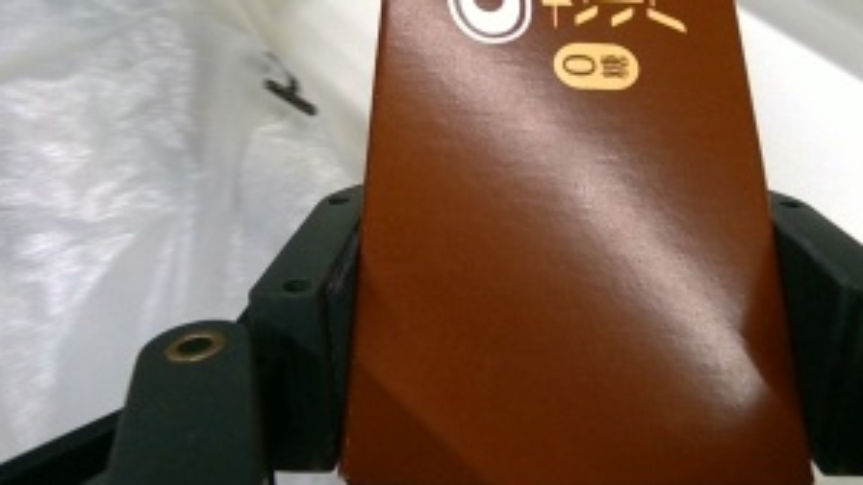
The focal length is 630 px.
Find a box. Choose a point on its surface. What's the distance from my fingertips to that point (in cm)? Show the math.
Where the fingertips would meet: pixel (550, 244), depth ≈ 11.2 cm
Box: pixel (570, 79), depth ≈ 9.6 cm
Forward = object depth − fingertip depth = 9.6 − 11.2 = -1.6 cm
Right of the fingertips ≈ 0.2 cm
Down from the fingertips ≈ -2.6 cm
Total distance = √(forward² + right² + down²) = √((-1.6)² + 0.2² + (-2.6)²) = 3.1 cm
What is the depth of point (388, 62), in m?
0.096
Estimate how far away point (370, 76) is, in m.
0.251
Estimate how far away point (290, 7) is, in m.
0.265
